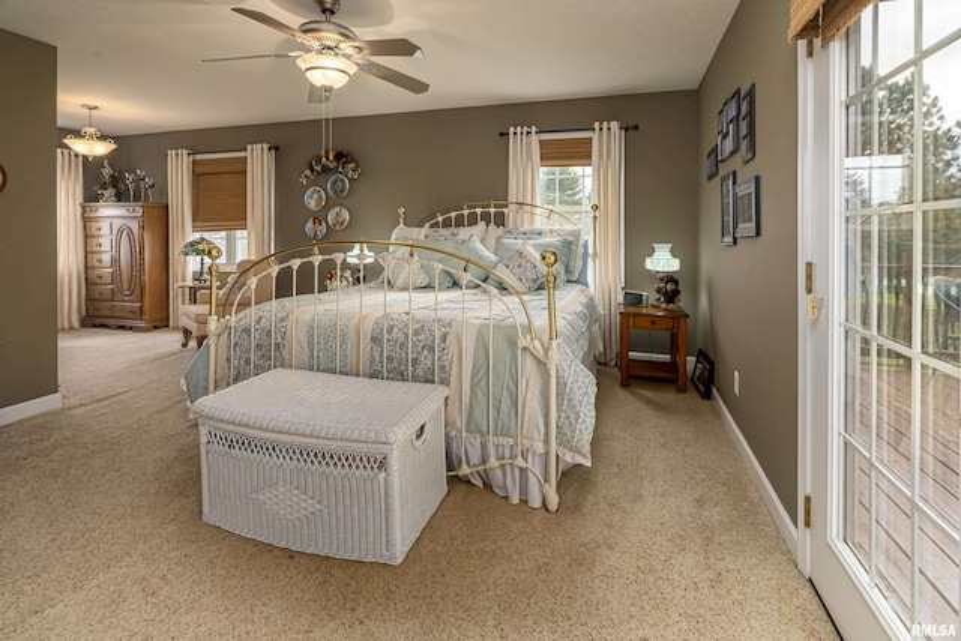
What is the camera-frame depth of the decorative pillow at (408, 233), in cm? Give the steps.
Edges: (392, 232), (424, 236)
True size parallel to the image plane ≈ 29.1 cm
Size in the image = √((424 - 392)² + (236 - 232)²) = 32 px
Focal length ≈ 520 px
Depth = focal length × true size / size in the image = 520 × 29.1 / 32 = 472.9 cm
